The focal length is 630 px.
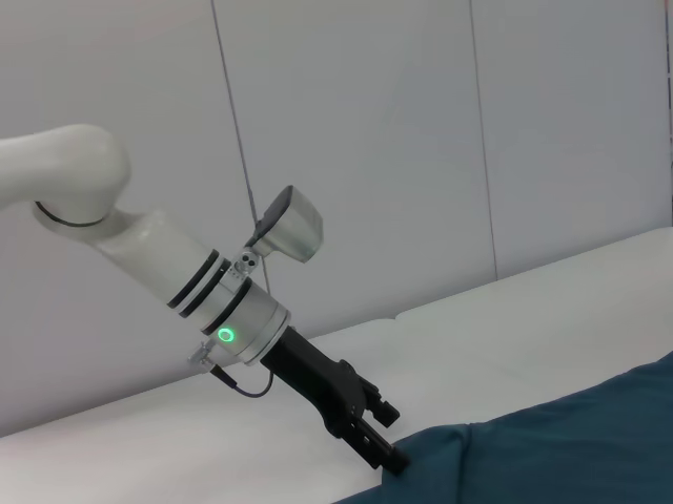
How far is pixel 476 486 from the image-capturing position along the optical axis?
518 mm

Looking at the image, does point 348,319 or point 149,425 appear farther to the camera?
point 348,319

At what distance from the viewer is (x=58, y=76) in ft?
2.324

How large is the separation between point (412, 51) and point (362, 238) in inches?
10.41

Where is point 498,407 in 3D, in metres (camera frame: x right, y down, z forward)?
(0.157, 0.156, 0.644)

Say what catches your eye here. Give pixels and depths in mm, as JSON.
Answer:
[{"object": "white wall", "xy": [421, 126], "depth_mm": 898}, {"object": "shirt", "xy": [568, 442], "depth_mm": 561}]

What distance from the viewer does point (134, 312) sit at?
807 mm

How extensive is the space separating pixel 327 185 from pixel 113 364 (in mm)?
361

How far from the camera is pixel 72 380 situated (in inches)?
31.31

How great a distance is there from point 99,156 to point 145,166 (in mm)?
339

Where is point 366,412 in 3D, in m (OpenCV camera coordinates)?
(0.024, 0.167, 0.667)

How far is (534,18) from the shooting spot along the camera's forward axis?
0.926m

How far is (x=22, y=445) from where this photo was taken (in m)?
0.731

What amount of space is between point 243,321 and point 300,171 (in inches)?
14.83

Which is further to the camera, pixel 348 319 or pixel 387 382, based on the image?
pixel 348 319

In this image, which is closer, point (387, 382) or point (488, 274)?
point (387, 382)

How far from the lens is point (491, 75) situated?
921 millimetres

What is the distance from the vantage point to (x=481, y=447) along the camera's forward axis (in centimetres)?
57.0
